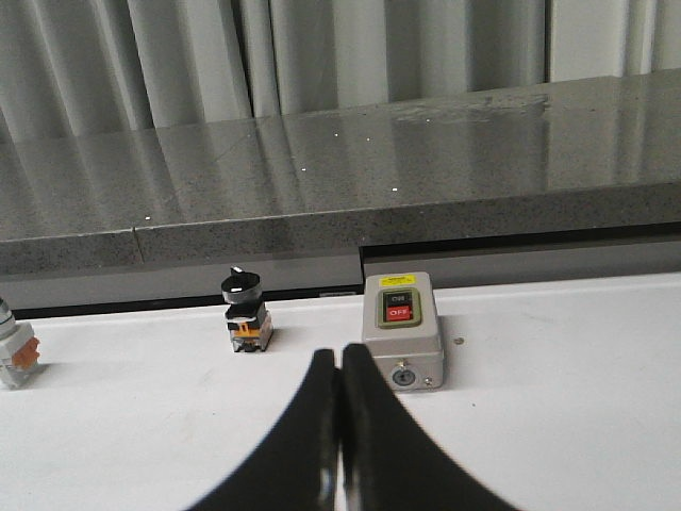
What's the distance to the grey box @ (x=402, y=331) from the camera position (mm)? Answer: approx. 381 mm
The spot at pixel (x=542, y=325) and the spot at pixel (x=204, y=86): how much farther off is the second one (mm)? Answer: approx. 645 mm
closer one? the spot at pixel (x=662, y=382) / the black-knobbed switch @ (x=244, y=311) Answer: the spot at pixel (x=662, y=382)
